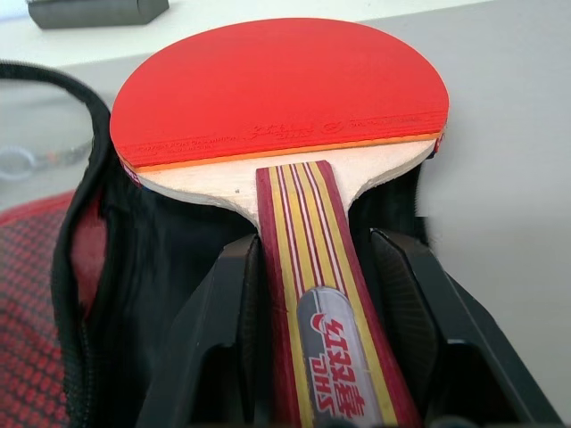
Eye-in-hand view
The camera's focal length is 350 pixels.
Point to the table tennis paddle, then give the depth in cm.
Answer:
(281, 94), 14.5 cm
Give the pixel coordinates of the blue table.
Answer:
Not in this picture.
